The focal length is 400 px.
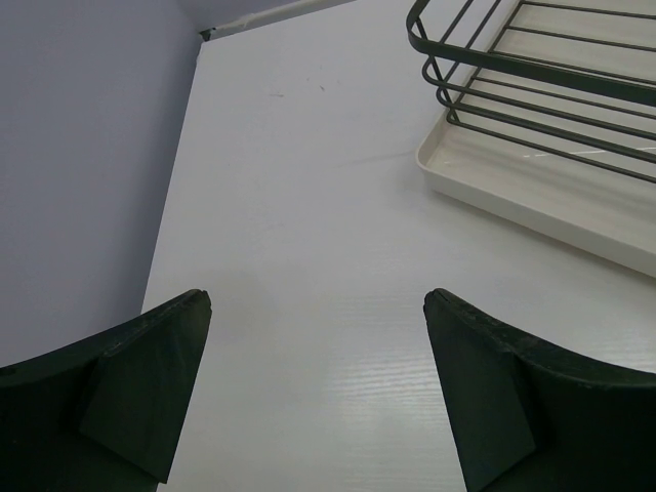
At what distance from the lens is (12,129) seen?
324 mm

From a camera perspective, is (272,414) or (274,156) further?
(274,156)

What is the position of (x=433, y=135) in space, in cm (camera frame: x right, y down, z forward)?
(8.3, -9.4, 32.4)

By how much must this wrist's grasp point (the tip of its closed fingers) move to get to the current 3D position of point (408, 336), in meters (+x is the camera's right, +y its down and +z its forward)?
(0.065, 0.048, 0.154)

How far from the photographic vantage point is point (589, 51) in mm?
322

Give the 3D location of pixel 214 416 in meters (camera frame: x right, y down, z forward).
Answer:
(-0.095, 0.135, 0.326)

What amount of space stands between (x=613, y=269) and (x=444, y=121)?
16.6 cm

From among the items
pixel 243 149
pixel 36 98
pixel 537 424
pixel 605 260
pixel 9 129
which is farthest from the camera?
pixel 243 149

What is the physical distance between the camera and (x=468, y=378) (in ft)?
0.342

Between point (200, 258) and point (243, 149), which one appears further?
point (243, 149)

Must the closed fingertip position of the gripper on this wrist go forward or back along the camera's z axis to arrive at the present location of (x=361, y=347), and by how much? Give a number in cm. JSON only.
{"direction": "forward", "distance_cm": 16.2}

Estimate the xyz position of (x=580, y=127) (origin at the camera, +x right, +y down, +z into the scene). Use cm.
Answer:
(18.8, -9.4, 29.9)

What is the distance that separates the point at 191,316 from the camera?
0.132 meters

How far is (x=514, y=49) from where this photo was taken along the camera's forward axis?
0.342 m

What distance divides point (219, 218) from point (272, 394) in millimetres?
185

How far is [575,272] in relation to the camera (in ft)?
0.937

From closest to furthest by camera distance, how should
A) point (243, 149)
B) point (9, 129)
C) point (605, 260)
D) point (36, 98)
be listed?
point (605, 260), point (9, 129), point (36, 98), point (243, 149)

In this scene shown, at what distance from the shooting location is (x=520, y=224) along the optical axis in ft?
1.018

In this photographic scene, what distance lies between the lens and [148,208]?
0.461 meters

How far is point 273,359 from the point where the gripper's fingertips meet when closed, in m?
0.199

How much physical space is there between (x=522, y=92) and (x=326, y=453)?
0.321 meters

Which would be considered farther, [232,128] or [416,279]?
[232,128]

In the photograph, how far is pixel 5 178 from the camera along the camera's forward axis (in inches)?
12.42

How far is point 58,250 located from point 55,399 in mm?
347

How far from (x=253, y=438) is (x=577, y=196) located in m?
0.301

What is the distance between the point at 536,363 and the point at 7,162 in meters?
0.395

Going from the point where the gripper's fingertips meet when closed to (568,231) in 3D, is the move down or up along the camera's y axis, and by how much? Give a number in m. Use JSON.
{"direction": "up", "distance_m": 0.030}
